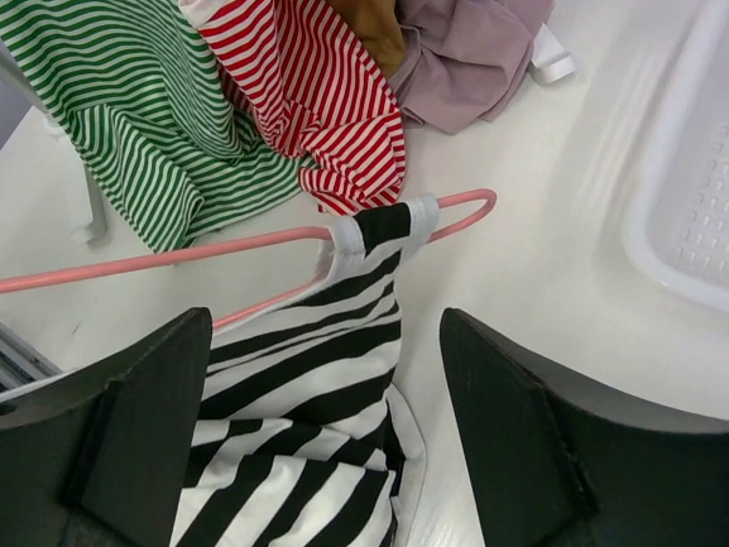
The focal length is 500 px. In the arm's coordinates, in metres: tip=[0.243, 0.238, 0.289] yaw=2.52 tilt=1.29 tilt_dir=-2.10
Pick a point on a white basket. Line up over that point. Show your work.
White basket: pixel (676, 222)
Going straight down, the gripper lands at: (434, 410)
Gap right in the picture ≈ 0.198 m
Gap up in the picture ≈ 0.129 m
Picture right, in the arm's axes = (cos(yaw), sin(yaw)) = (cos(2.52), sin(2.52)) = (-0.813, 0.582)
Picture up, in the arm's axes = (-sin(yaw), cos(yaw)) = (-0.582, -0.813)
Move = gap right · picture right + gap up · picture up = 0.198 · (-0.813, 0.582) + 0.129 · (-0.582, -0.813) = (-0.236, 0.010) m
New position = tip + move = (0.243, 0.238) + (-0.236, 0.010) = (0.007, 0.248) m
Length of the move = √((-0.236)² + 0.010²) = 0.236 m
Lined up to begin with (within 0.02 m)? 0.236 ≥ 0.02, so no
